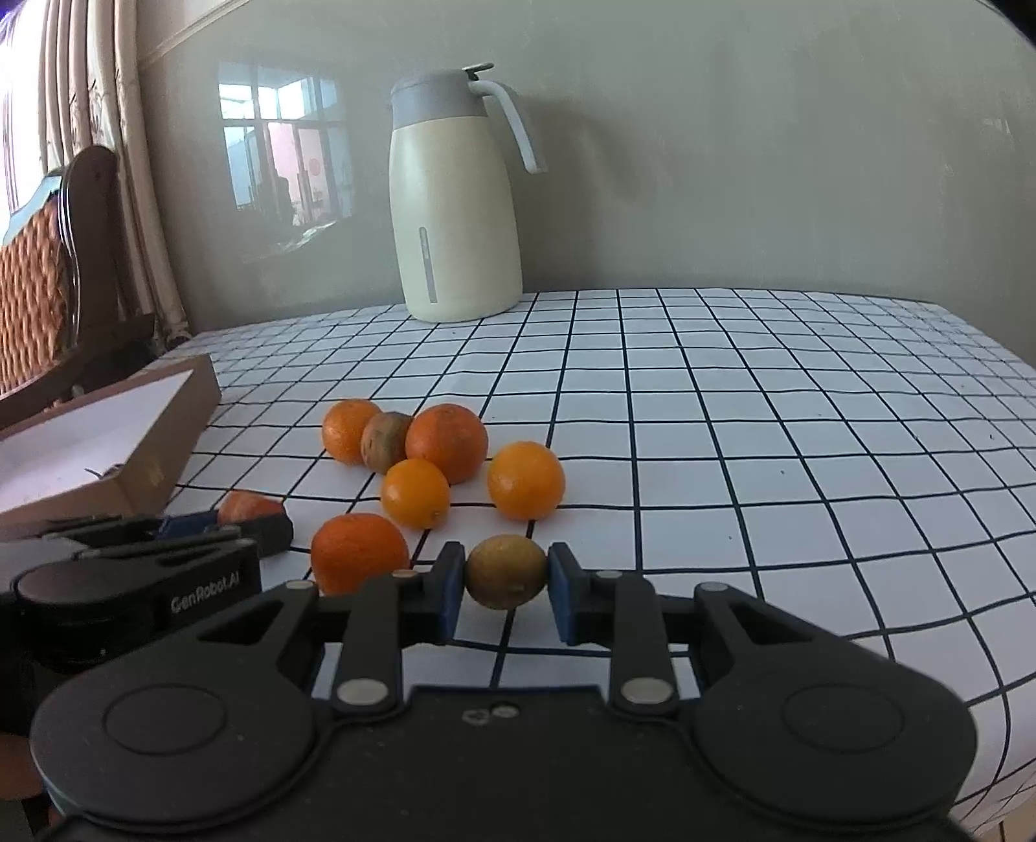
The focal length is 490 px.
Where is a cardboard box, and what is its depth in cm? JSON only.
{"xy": [109, 479], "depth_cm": 20.0}
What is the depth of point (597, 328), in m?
0.43
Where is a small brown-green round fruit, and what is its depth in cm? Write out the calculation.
Location: (507, 570)
Endpoints: (506, 534), (506, 611)
Span in pixels = 611 − 534 = 77 px
True span ≈ 2.2 cm
Depth = focal length × true span / span in pixels = 490 × 2.2 / 77 = 14.0 cm
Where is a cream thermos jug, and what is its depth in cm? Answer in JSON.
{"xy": [456, 193], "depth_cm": 42.9}
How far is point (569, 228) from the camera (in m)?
0.55
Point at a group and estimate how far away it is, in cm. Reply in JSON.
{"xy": [349, 429], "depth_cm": 25.9}
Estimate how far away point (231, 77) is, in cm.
48.8
